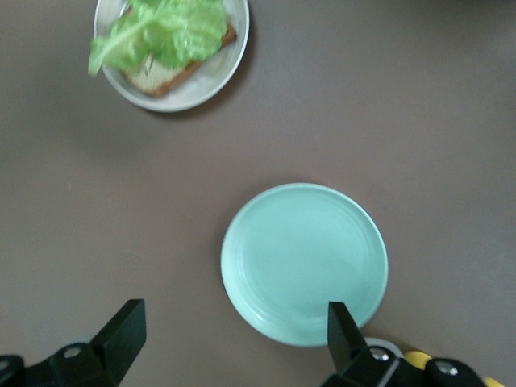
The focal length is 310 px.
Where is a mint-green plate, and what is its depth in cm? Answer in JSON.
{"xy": [305, 262], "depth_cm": 39.1}
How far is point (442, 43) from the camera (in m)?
0.355
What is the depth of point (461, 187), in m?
0.364
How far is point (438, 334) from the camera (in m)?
0.381
